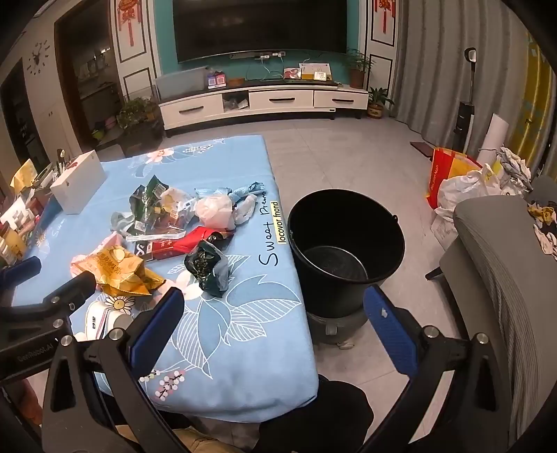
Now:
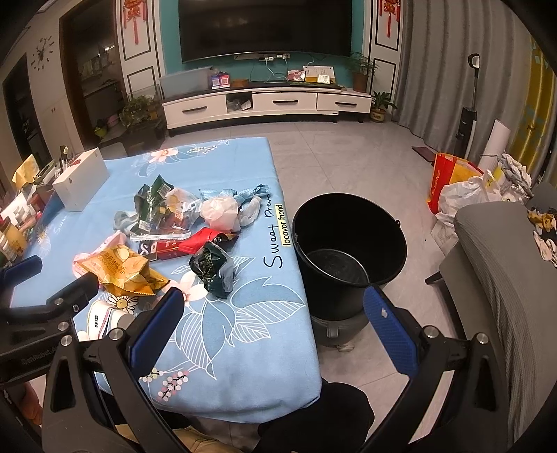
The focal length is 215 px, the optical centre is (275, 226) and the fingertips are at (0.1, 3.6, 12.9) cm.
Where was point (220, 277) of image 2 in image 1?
[215, 276]
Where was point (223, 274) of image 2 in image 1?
[218, 273]
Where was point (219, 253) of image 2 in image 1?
[213, 252]
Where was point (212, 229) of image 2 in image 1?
[207, 227]
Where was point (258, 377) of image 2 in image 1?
[256, 376]
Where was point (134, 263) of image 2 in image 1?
[129, 264]
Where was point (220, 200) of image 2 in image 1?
[215, 198]
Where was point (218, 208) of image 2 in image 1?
[212, 207]
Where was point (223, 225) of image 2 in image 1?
[218, 224]
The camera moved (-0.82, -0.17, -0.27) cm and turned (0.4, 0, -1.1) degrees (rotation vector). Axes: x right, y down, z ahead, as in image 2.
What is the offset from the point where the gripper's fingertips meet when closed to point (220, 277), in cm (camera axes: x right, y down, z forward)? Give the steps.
Match in image 1: (215, 276)
Lens distortion: small
Without the rotation = (215, 276) rotated by (-0.4, 0, 1.1) degrees = (214, 276)
Disparity in x = 214 - 220 = -6 px, too small to triangulate
Depth by eye ≈ 26.9 cm
Right of the camera ≈ -7.2 cm
Down from the camera ≈ 6.6 cm
Offset = (right, down, depth) - fingertips = (-7.2, 6.6, 26.9) - (0.1, 3.6, 12.9) = (-7.3, 3.0, 14.0) cm
Would closing now pinch that exact spot? no
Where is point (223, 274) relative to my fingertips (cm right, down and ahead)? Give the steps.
Match in image 1: (218, 273)
Lens distortion: small
Without the rotation = (218, 273) rotated by (-0.4, 0, 1.1) degrees = (217, 273)
Disparity in x = 217 - 223 = -6 px, too small to triangulate
Depth by eye ≈ 27.6 cm
Right of the camera ≈ -7.0 cm
Down from the camera ≈ 6.3 cm
Offset = (right, down, depth) - fingertips = (-7.0, 6.3, 27.6) - (0.1, 3.6, 12.9) = (-7.1, 2.7, 14.7) cm
Would closing now pinch that exact spot? no
